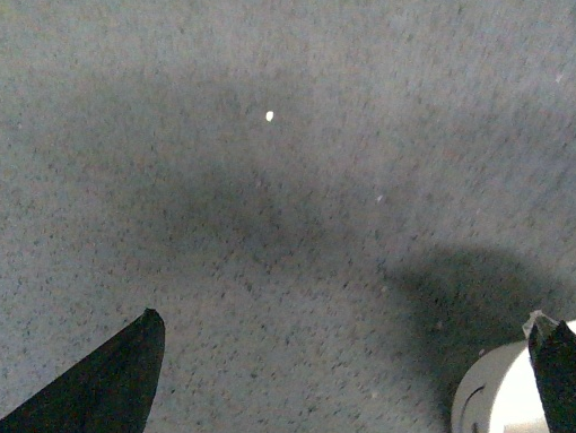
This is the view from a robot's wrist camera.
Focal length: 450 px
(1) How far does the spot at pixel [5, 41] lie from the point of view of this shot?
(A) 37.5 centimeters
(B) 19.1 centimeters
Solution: A
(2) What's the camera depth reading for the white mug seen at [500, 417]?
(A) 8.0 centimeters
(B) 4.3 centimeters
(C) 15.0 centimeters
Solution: C
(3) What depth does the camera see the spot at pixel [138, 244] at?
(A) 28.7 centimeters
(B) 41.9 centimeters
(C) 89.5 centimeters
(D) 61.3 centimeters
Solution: A
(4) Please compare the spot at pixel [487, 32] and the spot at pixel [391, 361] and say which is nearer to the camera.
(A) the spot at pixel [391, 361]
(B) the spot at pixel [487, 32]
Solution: A
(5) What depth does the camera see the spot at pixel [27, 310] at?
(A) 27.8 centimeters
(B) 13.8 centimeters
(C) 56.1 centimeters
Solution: A
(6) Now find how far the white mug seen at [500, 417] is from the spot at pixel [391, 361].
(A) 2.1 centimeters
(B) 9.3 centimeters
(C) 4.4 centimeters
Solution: B
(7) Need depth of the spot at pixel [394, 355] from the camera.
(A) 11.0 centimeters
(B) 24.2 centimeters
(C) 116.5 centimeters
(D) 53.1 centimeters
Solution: B
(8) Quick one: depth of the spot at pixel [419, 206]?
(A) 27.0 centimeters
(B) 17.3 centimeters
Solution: A
